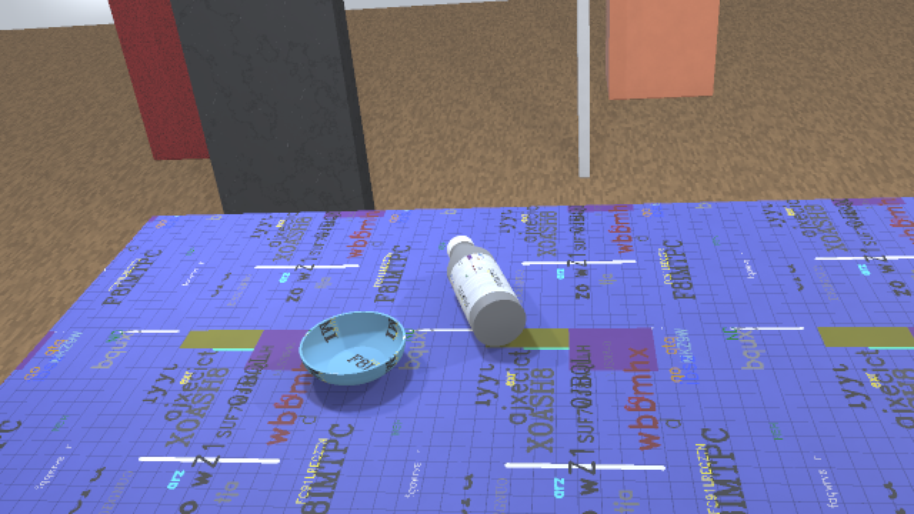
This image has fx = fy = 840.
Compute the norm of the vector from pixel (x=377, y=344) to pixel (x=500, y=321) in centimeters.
approximately 12.1 cm
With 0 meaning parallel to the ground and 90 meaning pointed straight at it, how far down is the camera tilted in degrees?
approximately 30°
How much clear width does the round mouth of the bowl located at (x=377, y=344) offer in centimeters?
approximately 9.3 cm
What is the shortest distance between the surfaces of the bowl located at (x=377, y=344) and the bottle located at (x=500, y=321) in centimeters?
approximately 6.1 cm
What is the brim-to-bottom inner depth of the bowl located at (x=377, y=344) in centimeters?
approximately 2.6 cm
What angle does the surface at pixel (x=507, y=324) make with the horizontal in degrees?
approximately 90°
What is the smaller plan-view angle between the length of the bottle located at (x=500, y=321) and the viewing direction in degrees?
approximately 11°
